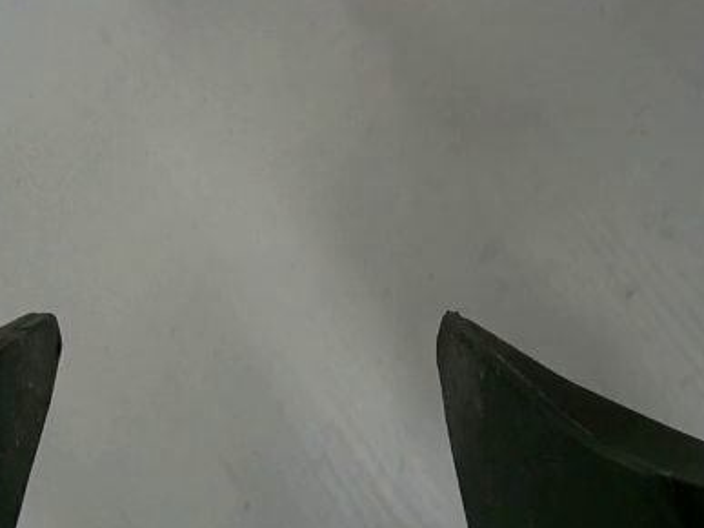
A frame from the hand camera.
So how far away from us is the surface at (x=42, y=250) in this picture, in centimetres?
I'd say 31.4 centimetres.
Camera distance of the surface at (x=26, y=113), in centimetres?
The depth is 32.6 centimetres.
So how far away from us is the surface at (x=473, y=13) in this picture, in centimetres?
Somewhere near 26.8 centimetres.
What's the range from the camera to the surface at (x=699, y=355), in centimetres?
Estimated at 23.5 centimetres.
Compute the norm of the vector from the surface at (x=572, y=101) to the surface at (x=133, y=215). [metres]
0.181 metres or so.
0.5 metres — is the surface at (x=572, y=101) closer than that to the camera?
yes
